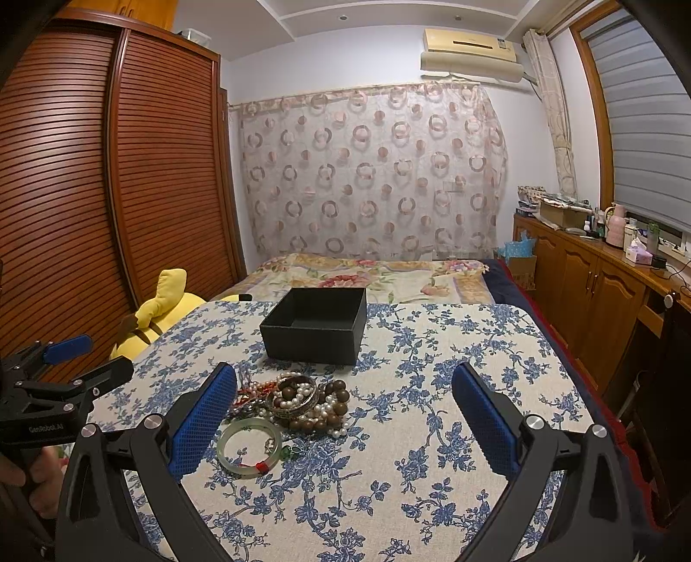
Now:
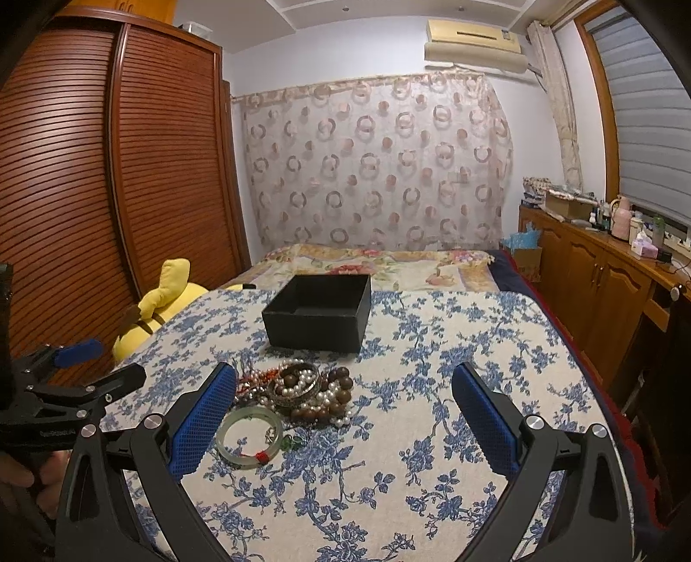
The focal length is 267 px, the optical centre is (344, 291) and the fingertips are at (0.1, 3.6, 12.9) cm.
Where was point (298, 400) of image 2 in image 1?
[296, 412]
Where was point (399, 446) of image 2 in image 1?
[394, 456]
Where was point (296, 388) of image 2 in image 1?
[294, 400]
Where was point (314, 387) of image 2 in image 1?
[311, 400]
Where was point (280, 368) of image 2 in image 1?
[278, 381]
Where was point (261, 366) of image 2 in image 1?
[260, 378]
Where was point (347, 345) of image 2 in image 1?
[343, 358]
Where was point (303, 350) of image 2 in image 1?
[300, 362]
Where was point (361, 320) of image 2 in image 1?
[357, 333]
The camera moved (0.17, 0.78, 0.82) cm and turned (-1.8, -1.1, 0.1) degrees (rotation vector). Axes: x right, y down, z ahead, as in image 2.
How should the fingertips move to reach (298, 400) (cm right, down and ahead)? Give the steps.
Match in image 1: (296, 412)
Lens distortion: small
Corrected for the turn = (296, 412) rotated by (1.8, 1.1, -0.1) degrees = (302, 402)
Parallax in x = 302 − 298 = 4 px, too small to triangulate
Depth ≈ 24.5 cm
Right of the camera ≈ -4.5 cm
Down from the camera ≈ 10.7 cm
From the fingertips = (right, down, depth) − fingertips = (-4.5, 10.7, 24.5) − (0.1, 3.6, 12.9) = (-4.6, 7.1, 11.6) cm
If I closed now, would that point be between the fingertips? no
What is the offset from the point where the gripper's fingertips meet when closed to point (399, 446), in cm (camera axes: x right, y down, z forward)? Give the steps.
Match in image 1: (394, 456)
Lens distortion: too large to triangulate
Depth ≈ 20.7 cm
Right of the camera ≈ 4.9 cm
Down from the camera ≈ 13.9 cm
From the fingertips = (right, down, depth) − fingertips = (4.9, 13.9, 20.7) − (0.1, 3.6, 12.9) = (4.8, 10.3, 7.8) cm
If I closed now, would that point be between the fingertips? no
